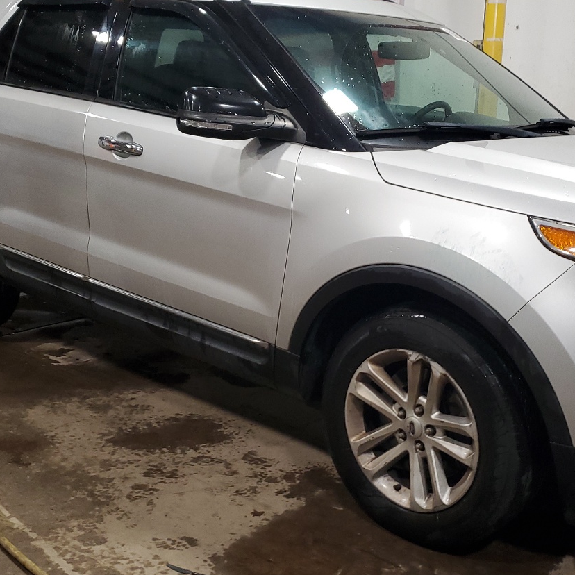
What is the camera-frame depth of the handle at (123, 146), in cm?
303.1
